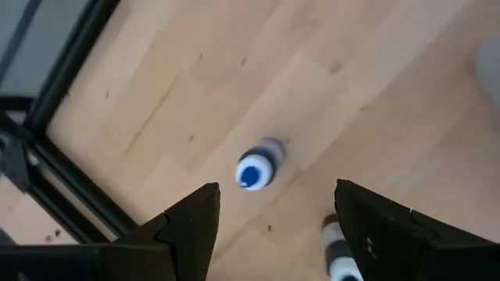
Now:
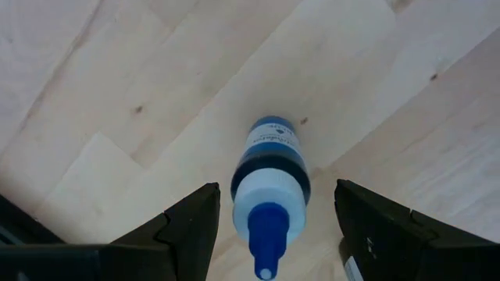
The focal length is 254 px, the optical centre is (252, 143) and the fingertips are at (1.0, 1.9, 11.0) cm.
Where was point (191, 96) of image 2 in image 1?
[221, 128]
